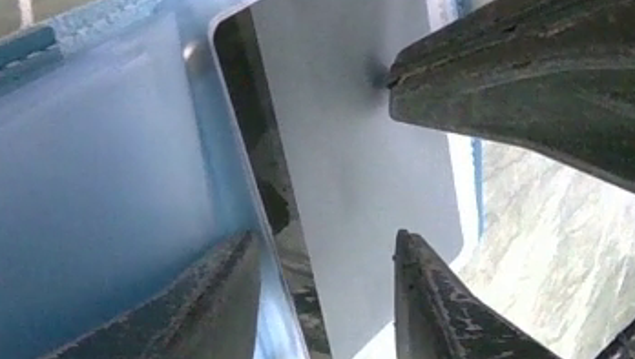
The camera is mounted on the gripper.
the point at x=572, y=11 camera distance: 12.6cm
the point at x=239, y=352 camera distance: 13.7cm
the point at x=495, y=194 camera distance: 22.7cm
